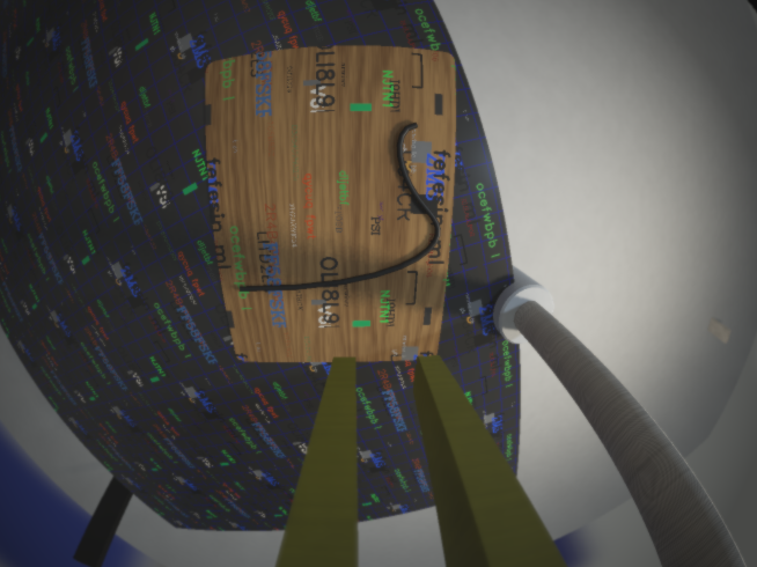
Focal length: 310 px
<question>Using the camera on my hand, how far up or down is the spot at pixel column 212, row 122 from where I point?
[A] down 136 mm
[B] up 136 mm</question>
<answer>B</answer>
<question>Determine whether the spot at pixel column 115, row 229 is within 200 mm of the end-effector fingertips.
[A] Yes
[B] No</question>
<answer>B</answer>
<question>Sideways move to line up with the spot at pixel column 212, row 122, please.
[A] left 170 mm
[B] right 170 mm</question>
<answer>A</answer>
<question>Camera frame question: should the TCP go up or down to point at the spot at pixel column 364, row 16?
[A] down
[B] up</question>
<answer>B</answer>
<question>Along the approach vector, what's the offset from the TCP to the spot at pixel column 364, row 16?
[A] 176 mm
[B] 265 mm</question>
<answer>B</answer>
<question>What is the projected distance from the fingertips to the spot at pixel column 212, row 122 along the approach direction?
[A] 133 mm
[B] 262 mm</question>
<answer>B</answer>
